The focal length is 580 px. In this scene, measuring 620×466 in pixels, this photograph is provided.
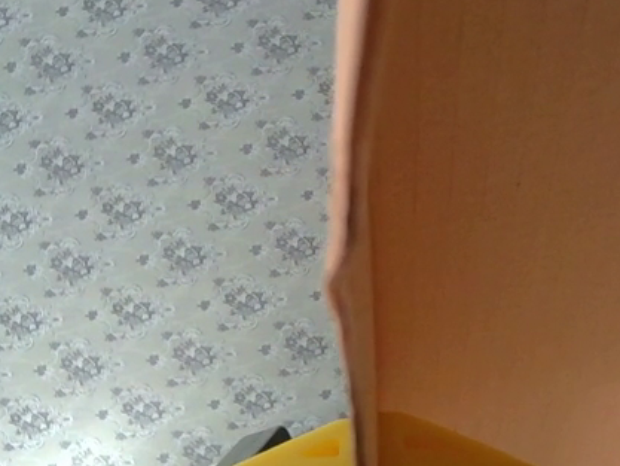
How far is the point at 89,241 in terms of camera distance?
0.687m

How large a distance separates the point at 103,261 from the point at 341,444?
25.57 inches

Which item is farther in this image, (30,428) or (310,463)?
(30,428)

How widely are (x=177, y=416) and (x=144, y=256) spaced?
7.37 inches

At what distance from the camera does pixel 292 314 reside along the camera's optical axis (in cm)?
67.4

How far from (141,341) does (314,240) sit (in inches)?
9.02

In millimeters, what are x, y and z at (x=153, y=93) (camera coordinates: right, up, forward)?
(-176, 159, 677)

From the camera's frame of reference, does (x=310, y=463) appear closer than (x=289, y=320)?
Yes

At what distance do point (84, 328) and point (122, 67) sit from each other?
30.0 centimetres

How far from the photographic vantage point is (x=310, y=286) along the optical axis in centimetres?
67.2

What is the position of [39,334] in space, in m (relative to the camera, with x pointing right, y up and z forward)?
(-0.307, -0.115, 0.693)

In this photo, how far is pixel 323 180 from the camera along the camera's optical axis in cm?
66.8

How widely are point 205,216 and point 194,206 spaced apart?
0.059 feet

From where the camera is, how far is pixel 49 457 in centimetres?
69.7

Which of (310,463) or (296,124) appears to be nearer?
(310,463)

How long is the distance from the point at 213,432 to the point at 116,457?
0.378 feet

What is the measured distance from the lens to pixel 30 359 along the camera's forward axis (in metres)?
0.695

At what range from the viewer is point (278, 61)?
668 millimetres

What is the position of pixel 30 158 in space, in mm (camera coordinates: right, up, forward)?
(-316, 85, 688)

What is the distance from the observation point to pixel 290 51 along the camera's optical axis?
667 millimetres

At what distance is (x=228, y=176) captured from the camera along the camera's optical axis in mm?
675
